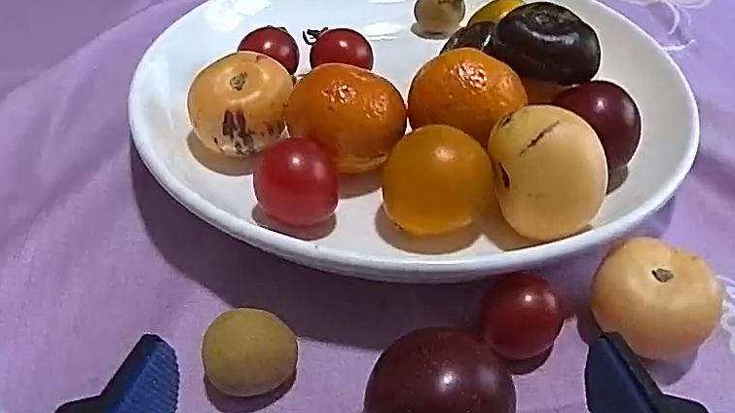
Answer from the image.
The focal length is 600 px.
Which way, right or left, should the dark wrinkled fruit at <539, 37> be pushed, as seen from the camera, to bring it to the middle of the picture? left
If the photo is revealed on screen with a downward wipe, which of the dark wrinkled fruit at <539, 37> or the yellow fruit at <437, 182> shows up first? the dark wrinkled fruit
